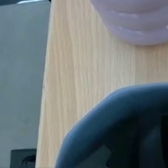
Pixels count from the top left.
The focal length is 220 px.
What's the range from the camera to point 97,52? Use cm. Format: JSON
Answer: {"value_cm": 19.7}
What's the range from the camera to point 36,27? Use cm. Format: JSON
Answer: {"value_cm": 157.6}
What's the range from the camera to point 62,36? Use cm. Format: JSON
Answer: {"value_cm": 21.6}
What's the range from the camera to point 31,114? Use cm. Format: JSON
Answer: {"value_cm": 144.1}
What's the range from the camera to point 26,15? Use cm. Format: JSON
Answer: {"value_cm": 163.9}
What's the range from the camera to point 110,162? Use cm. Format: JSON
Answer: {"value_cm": 6.1}
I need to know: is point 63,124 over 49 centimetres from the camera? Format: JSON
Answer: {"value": false}
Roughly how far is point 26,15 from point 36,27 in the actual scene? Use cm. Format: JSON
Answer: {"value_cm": 14.0}
